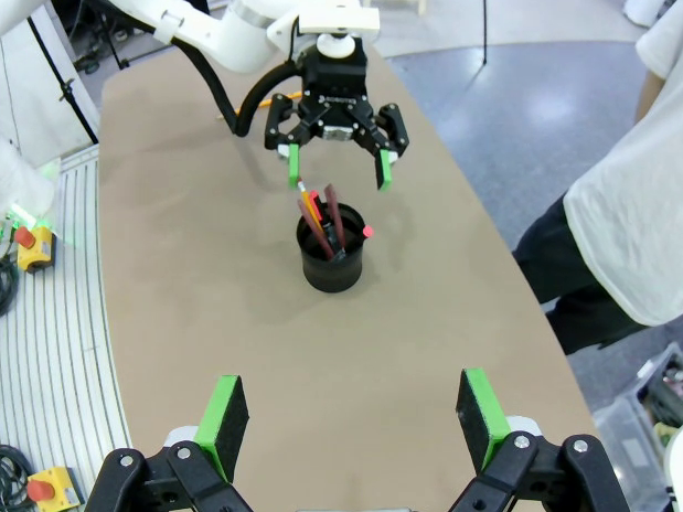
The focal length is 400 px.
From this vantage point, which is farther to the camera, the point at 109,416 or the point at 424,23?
the point at 424,23

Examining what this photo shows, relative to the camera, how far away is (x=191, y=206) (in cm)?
60.6

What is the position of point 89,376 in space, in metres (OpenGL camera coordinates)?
(-0.461, -0.216, -0.609)

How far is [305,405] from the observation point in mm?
474

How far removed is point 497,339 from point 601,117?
2.31 m

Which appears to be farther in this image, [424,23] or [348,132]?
[424,23]

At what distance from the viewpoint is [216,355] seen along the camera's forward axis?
50.1 centimetres

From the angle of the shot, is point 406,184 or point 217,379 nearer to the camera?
point 217,379

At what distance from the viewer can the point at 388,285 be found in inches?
21.46

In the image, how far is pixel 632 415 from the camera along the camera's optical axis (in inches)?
43.92

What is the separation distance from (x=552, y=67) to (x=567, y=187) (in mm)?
1060

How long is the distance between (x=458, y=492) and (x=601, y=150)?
2.20 metres

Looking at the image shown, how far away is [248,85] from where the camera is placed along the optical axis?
2.398 ft

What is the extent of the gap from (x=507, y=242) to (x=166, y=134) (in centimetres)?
143.2

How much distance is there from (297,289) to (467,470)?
32.9 cm

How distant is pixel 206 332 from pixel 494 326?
1.289 feet

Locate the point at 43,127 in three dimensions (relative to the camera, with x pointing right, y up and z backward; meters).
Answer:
(-1.524, 0.673, -1.577)

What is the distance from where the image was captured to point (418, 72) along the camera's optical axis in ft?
7.00

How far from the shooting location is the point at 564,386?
474mm

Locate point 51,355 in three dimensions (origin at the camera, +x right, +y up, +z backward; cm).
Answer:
(-57.0, -19.0, -62.3)

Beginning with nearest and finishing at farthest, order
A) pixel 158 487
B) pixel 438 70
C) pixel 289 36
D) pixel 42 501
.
1. pixel 158 487
2. pixel 289 36
3. pixel 42 501
4. pixel 438 70

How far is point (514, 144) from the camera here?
1.90 metres

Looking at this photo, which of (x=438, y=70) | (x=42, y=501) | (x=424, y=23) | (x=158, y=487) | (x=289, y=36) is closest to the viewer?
(x=158, y=487)
